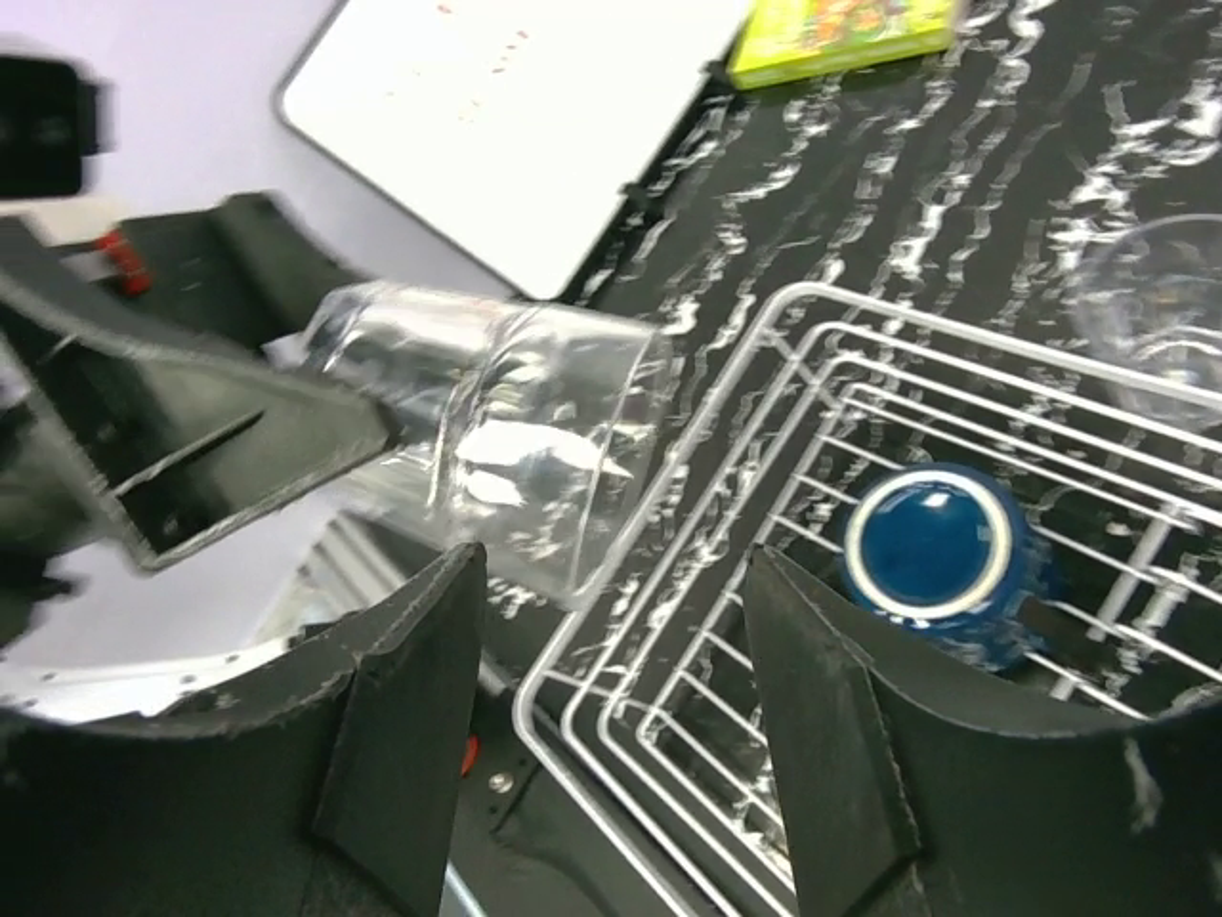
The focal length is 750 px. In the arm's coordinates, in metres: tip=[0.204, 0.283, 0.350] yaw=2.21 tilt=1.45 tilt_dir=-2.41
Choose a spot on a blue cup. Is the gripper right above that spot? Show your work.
Blue cup: at (944, 554)
Going straight down, the gripper lands at: (979, 781)
Error right in the picture ≈ 0.027 m, ignoring height (the point only appears left of the landing spot because of the viewpoint)
Error up in the picture ≈ 0.080 m
Picture right, in the arm's axes = (cos(yaw), sin(yaw)) = (cos(2.21), sin(2.21)) = (-0.597, 0.803)
Picture up, in the arm's axes = (-sin(yaw), cos(yaw)) = (-0.803, -0.597)
Move = error right × picture right + error up × picture up = 0.027 × (-0.597, 0.803) + 0.080 × (-0.803, -0.597) = (-0.080, -0.026) m
New position = tip + move = (0.204, 0.283) + (-0.080, -0.026) = (0.124, 0.257) m
Distance to move = √((-0.080)² + (-0.026)²) = 0.084 m
Lined up (within 0.02 m)? 0.084 ≥ 0.02, so no
